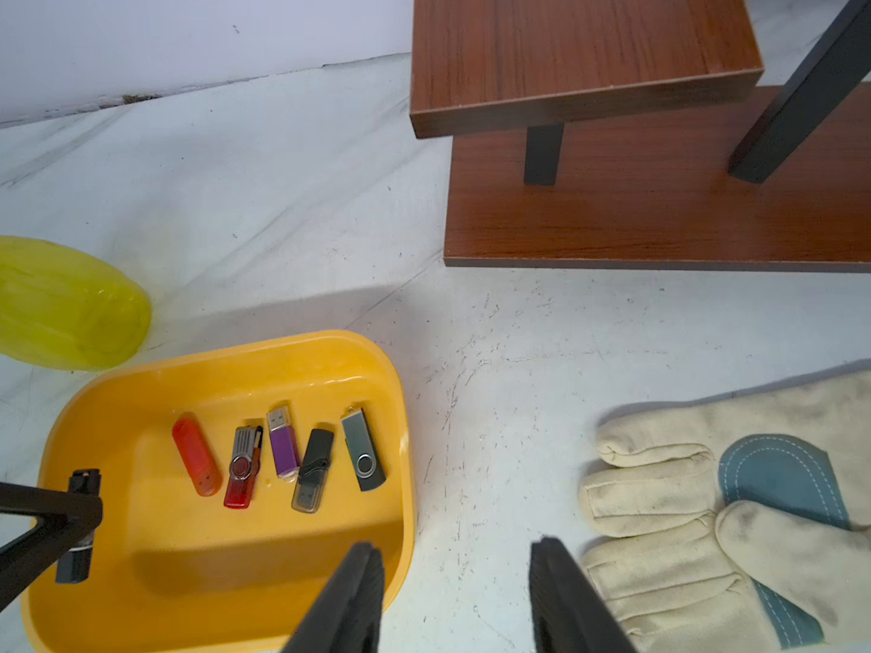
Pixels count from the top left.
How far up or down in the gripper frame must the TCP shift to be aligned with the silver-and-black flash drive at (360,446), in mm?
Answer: Down 114 millimetres.
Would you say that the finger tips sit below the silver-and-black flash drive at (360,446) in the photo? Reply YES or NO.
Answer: YES.
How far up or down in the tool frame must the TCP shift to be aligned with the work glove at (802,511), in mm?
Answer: Down 118 millimetres.
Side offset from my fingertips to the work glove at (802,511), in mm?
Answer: Right 218 millimetres.
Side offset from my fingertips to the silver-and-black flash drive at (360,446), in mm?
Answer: Left 69 millimetres.
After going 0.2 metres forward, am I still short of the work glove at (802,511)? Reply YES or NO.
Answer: NO.
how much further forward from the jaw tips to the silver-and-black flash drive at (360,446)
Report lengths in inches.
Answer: 6.6 inches.
